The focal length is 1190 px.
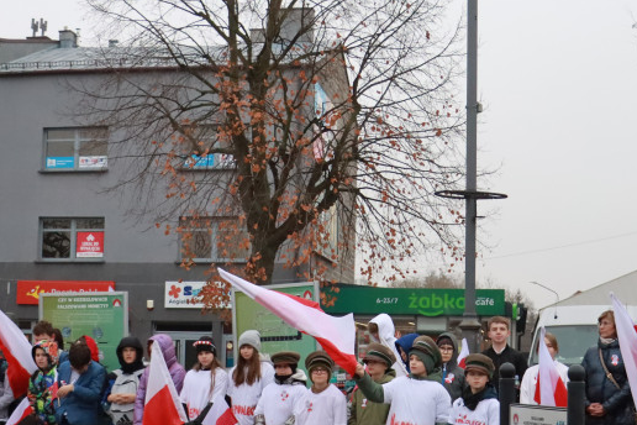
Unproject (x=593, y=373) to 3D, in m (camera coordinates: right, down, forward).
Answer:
(2.63, 1.54, 11.30)

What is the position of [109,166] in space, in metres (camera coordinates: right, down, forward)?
(-6.74, -1.48, 38.66)

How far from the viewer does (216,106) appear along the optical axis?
2500cm

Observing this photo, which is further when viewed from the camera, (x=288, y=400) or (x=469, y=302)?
(x=469, y=302)

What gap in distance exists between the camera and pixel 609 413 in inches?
437

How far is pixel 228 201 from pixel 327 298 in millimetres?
3342

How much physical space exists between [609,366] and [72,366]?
5.54 m

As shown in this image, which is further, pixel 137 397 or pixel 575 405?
pixel 137 397

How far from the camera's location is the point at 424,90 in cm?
2348

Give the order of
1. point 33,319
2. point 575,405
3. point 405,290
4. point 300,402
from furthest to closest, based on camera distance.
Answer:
point 33,319
point 405,290
point 300,402
point 575,405

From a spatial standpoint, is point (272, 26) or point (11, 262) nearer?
point (272, 26)

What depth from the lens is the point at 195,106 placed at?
25.9 meters

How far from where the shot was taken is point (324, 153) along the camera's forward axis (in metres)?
24.6

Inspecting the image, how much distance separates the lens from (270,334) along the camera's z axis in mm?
15556

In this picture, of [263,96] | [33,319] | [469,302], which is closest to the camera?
[469,302]

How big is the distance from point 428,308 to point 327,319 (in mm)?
21246

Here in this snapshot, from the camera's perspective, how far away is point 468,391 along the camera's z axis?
9470 mm

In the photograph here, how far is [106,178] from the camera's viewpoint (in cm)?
3884

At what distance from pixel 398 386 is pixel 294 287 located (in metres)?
6.16

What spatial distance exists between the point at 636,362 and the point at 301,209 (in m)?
13.8

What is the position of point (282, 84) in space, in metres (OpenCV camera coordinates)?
(-0.71, -2.49, 23.43)

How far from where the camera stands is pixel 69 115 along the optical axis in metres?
38.1

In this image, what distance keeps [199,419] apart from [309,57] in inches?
523
